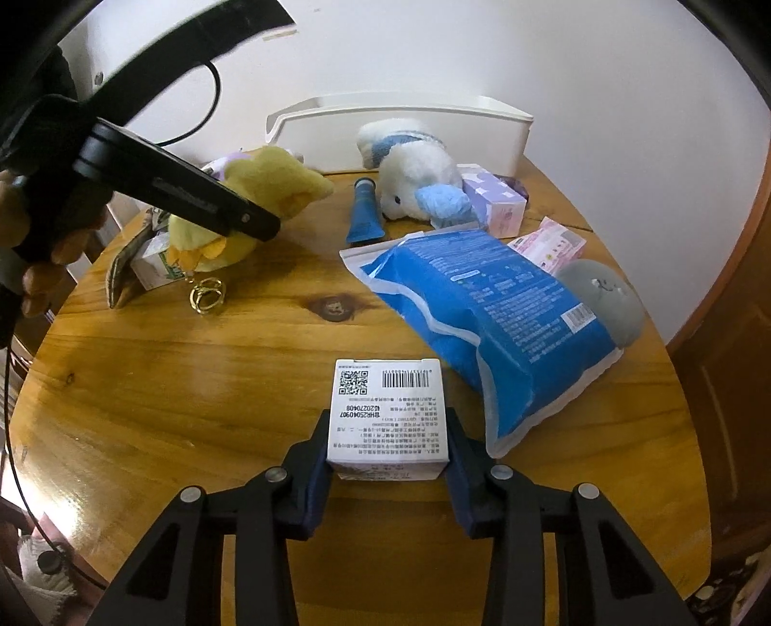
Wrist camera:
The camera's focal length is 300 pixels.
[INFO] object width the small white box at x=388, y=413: 1.5 inches.
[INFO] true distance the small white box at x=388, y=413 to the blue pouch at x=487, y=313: 2.1 inches.
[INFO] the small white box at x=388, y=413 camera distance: 3.8 inches.
